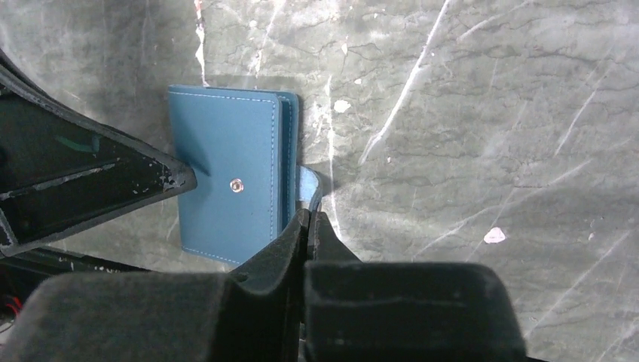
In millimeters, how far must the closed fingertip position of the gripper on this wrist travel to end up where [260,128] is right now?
58

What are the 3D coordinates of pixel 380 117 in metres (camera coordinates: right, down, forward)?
(0.029, -0.032, 0.171)

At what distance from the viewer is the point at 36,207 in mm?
139

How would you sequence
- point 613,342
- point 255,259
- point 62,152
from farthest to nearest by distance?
point 613,342 → point 62,152 → point 255,259

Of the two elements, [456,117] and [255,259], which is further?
[456,117]

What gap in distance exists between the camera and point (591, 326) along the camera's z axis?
6.83 inches

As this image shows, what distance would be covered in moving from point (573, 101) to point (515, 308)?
0.11 m

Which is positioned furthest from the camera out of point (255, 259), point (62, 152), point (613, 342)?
point (613, 342)

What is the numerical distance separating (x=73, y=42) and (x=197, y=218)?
14.1 cm

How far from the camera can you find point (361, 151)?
0.18 m

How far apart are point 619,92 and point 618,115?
10 millimetres

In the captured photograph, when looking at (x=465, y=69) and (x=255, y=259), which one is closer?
(x=255, y=259)

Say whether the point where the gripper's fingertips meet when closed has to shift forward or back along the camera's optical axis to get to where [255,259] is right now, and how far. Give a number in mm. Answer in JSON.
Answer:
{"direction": "back", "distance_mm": 56}

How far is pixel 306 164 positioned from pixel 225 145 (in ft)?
0.15

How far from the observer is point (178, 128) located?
189mm

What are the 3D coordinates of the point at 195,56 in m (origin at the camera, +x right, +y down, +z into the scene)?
(-0.076, -0.071, 0.189)

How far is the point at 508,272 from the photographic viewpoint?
177 millimetres

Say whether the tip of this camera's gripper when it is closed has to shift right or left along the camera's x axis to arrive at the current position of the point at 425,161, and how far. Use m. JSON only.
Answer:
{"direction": "right", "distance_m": 0.058}

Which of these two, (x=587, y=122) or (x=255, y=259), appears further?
(x=587, y=122)

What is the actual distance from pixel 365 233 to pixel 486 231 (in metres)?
0.07

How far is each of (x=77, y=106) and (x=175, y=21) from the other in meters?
0.10

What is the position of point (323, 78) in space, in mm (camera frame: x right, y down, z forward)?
(-1, -53, 173)

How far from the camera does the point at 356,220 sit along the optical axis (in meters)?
0.19

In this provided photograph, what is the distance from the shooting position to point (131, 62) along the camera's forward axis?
202 millimetres

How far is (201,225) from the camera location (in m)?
0.20

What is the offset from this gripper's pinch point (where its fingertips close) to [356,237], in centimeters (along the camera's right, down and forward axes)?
(2.4, 1.6, 4.6)

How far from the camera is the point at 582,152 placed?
15.1 cm
